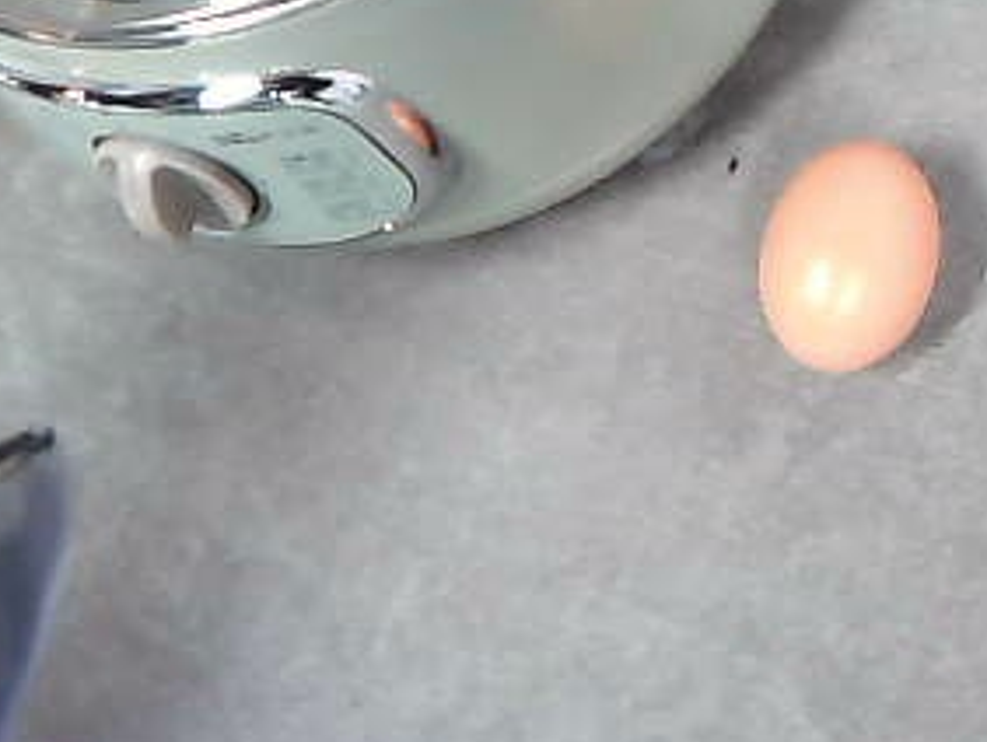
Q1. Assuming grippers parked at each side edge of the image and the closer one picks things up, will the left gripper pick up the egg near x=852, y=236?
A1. no

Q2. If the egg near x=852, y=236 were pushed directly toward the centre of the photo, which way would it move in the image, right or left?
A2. left

